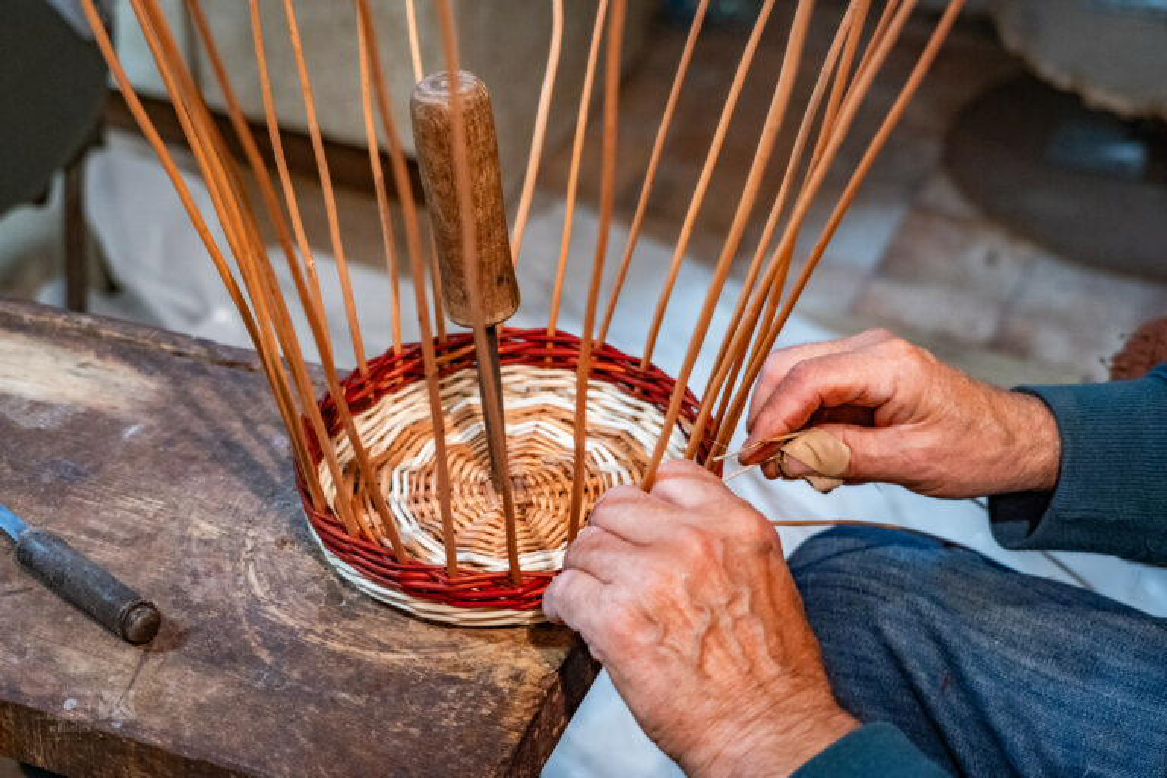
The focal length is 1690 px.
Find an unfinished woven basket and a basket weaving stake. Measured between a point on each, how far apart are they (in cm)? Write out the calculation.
Unfinished woven basket: pixel (468, 461), depth ≈ 83.7 cm
Basket weaving stake: pixel (379, 183), depth ≈ 79.2 cm
Offset across the image ≈ 13.8 cm
Depth offset = 83.7 - 79.2 = 4.5 cm
Distance = sqrt(offset across the image^2 + depth offset^2) = sqrt(13.8^2 + 4.5^2) = 14.5 cm
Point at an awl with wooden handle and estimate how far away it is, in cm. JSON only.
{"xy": [487, 236], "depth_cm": 70.4}
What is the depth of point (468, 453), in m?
0.841
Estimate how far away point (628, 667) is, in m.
0.700
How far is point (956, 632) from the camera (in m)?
0.859
